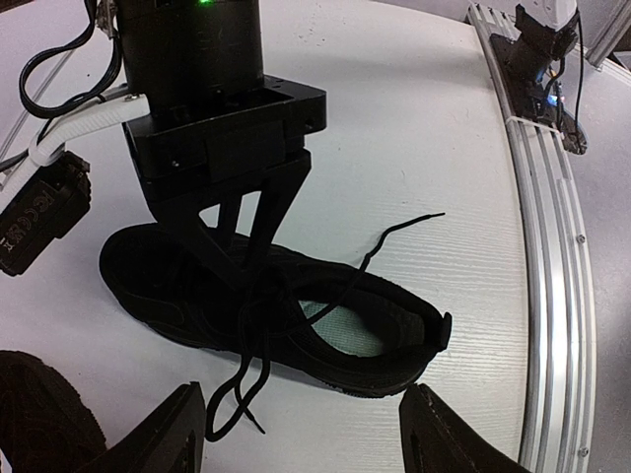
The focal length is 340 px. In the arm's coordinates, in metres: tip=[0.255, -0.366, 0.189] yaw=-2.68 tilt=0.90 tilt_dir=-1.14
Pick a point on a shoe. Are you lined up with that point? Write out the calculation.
Shoe: at (373, 347)
Where the gripper would land, going straight down: (302, 389)
Offset right in the picture ≈ 0.050 m
Offset up in the picture ≈ 0.030 m
Picture right, in the arm's axes = (cos(yaw), sin(yaw)) = (cos(-2.68), sin(-2.68)) = (-0.895, -0.445)
Picture up, in the arm's axes = (-sin(yaw), cos(yaw)) = (0.445, -0.895)
Move = offset right × picture right + offset up × picture up = 0.050 × (-0.895, -0.445) + 0.030 × (0.445, -0.895) = (-0.031, -0.049) m
Goal = tip + move = (0.255, -0.366) + (-0.031, -0.049) = (0.224, -0.415) m
Distance to move = √((-0.031)² + (-0.049)²) = 0.058 m
Lined up (within 0.02 m)? 0.058 ≥ 0.02, so no
